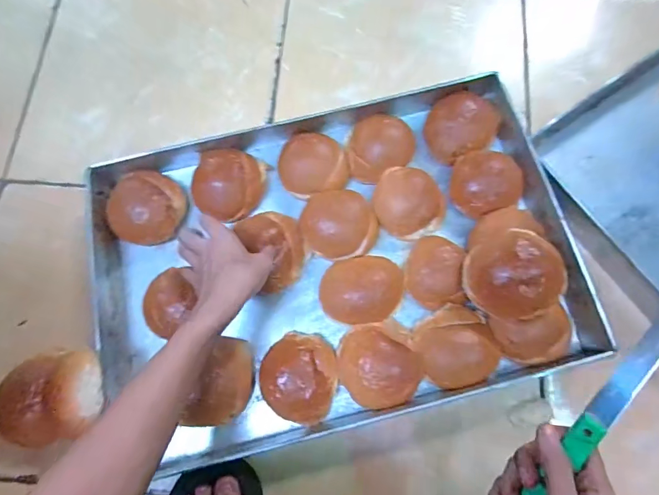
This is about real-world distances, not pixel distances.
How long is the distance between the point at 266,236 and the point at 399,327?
0.21m

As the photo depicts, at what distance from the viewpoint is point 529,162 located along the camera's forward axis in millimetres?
537

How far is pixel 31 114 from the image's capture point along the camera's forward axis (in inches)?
25.04

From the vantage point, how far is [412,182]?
55.7cm

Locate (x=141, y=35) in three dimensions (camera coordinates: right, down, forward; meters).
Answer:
(-0.309, -0.347, 0.646)

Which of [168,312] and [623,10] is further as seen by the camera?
[623,10]

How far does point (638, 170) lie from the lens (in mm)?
571

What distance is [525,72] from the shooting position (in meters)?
0.63

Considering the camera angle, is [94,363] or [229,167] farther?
[229,167]

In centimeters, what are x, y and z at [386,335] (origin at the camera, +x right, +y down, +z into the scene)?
(7.3, 11.2, 49.7)

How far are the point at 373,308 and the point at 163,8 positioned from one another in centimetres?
59.9

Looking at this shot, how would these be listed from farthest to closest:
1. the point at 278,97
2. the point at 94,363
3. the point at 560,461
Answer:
the point at 278,97 → the point at 94,363 → the point at 560,461

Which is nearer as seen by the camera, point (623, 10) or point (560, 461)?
point (560, 461)

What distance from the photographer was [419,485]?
1.601ft

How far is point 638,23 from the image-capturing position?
637 millimetres

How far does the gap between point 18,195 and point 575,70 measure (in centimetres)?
88.1

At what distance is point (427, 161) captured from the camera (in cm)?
60.5

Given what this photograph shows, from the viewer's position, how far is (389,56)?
654mm

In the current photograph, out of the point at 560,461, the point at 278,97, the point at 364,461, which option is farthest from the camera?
the point at 278,97

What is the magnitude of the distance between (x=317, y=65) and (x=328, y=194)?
0.824ft

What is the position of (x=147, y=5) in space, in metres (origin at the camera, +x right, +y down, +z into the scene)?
(-0.302, -0.401, 0.655)

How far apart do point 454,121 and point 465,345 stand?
1.011 feet

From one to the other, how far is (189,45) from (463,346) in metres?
0.61
